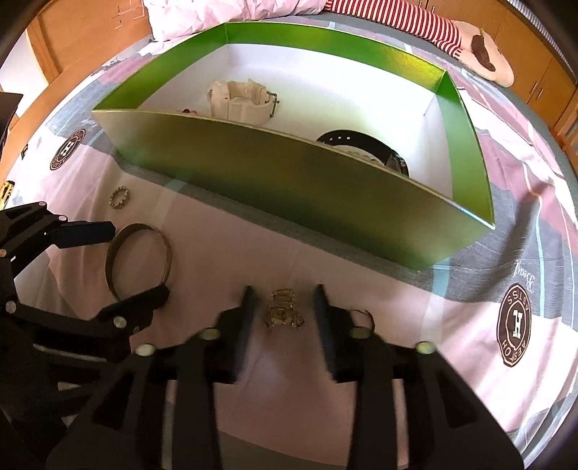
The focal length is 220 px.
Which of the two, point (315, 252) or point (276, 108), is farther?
point (276, 108)

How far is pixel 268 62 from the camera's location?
22.3 cm

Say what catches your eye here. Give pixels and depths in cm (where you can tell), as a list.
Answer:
- little ring (361,316)
- small gold clip (284,313): 11.2 cm

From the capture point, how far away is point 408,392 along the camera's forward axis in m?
0.056

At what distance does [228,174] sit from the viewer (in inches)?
4.91

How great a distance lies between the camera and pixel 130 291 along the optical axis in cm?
12.5

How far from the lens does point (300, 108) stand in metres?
0.196

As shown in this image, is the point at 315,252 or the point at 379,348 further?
the point at 315,252

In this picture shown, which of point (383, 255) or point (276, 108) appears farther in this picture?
point (276, 108)

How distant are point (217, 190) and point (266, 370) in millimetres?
121

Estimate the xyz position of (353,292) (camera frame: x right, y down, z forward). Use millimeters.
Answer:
(41, 35, 129)

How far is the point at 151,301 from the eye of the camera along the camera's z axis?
0.109 meters

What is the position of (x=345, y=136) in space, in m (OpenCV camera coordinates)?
(0.046, -0.076, 0.153)

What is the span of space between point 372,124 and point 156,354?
0.788ft

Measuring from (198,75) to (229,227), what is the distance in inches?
8.16

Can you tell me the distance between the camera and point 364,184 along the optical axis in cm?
8.7

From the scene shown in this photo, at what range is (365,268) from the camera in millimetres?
134

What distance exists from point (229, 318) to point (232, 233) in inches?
2.59
